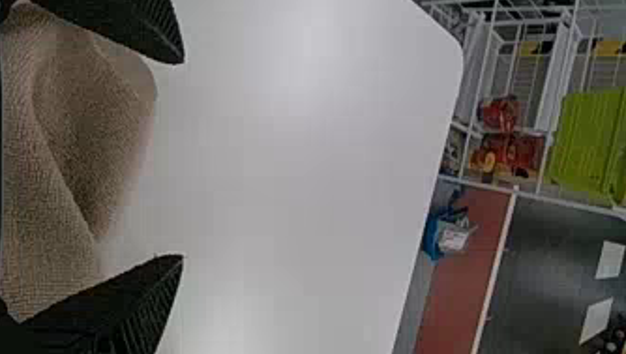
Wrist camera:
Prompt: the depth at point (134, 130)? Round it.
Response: ~24 cm.

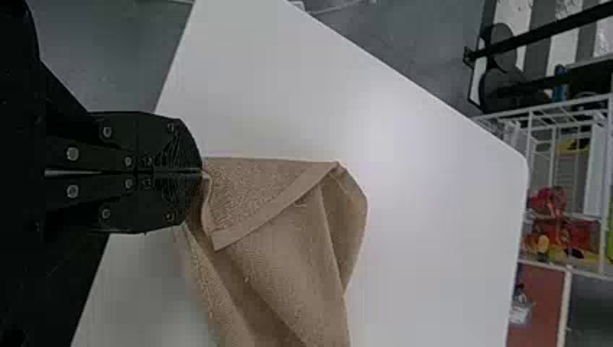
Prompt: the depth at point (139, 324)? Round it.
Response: ~25 cm.

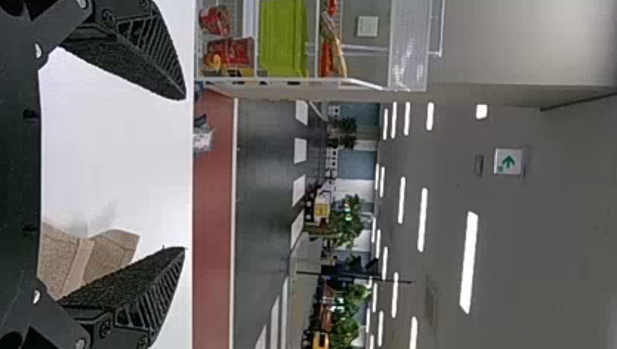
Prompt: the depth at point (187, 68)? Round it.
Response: ~52 cm.

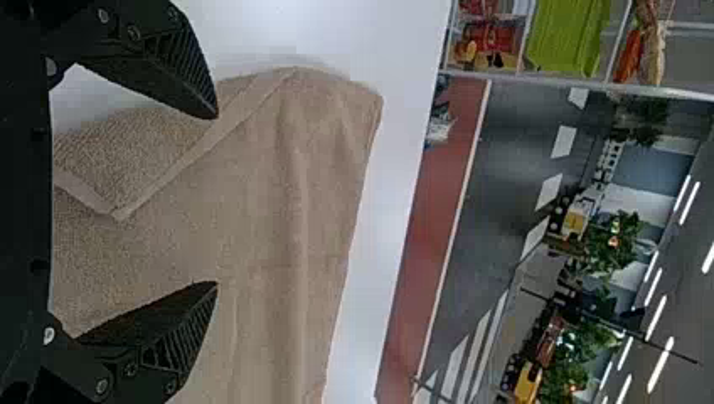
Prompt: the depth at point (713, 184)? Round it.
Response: ~830 cm.

